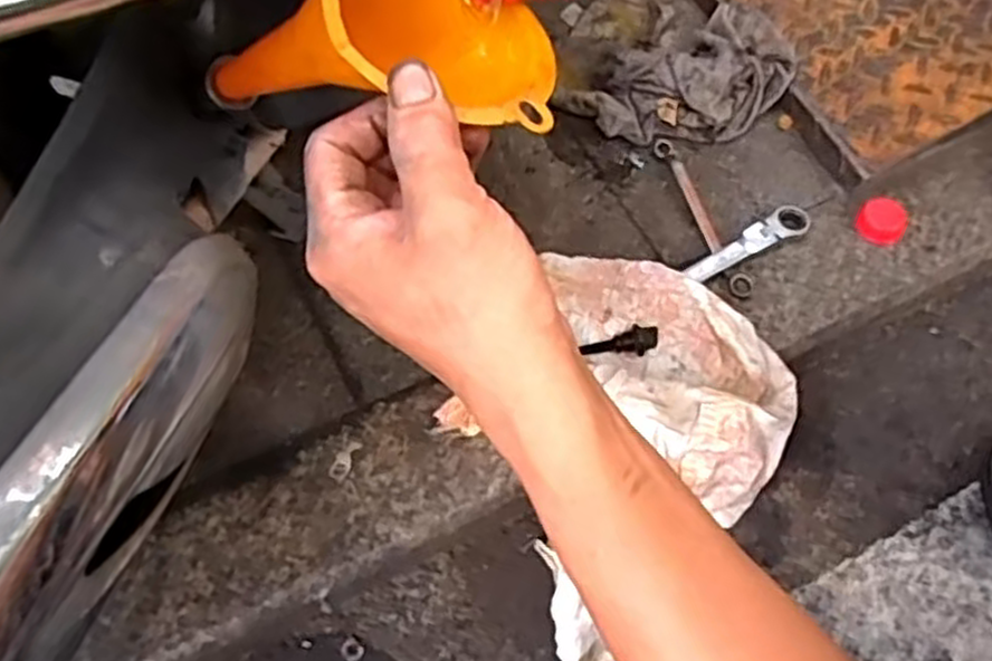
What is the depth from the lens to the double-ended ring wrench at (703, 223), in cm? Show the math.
Edge pixels: (660, 138), (747, 298)
Real span parallel to the image plane ≈ 17.3 cm
Span in pixels = √((747 − 660)² + (298 − 138)²) = 182 px
Focal length ≈ 860 px
Distance = focal length × real span ÷ span in pixels = 860 × 17.3 ÷ 182 = 81.7 cm
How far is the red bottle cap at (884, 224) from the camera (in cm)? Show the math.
Edge pixels: (854, 222), (909, 222)
Real span parallel to the image plane ≈ 5.3 cm
Span in pixels = 909 − 854 = 55 px
Distance = focal length × real span ÷ span in pixels = 860 × 5.3 ÷ 55 = 82.9 cm
